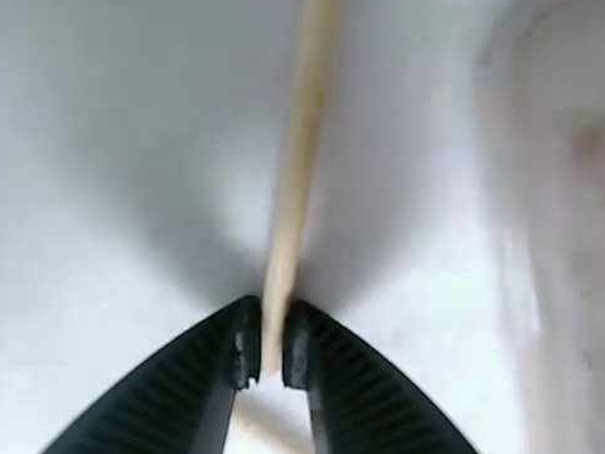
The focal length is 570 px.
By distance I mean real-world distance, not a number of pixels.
| Euclidean the spot at pixel x=439, y=11–the spot at pixel x=146, y=252 | 7 centimeters |
| camera proximity the spot at pixel x=20, y=305 vs the spot at pixel x=439, y=11 | the spot at pixel x=439, y=11 |
| the spot at pixel x=146, y=252 depth estimate | 12 centimeters |
| the spot at pixel x=262, y=61–the spot at pixel x=440, y=62 distance | 3 centimeters |
